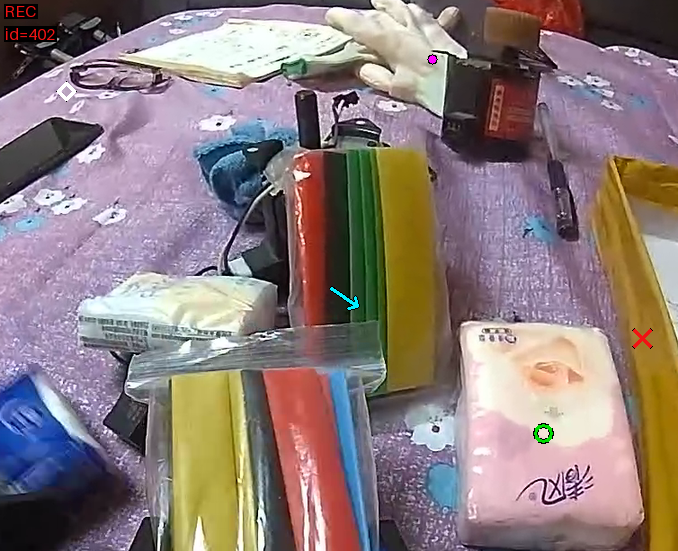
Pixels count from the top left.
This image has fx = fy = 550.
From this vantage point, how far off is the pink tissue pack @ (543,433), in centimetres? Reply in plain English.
It's 15.0 cm away.
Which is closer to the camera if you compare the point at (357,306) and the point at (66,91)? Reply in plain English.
That's the point at (357,306).
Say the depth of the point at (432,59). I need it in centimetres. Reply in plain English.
Close to 39.7 cm.
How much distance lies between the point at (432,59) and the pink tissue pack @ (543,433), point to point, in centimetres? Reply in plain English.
My estimate is 32.4 cm.
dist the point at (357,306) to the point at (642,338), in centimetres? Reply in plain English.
About 10.6 cm.
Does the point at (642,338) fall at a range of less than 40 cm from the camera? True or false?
True.
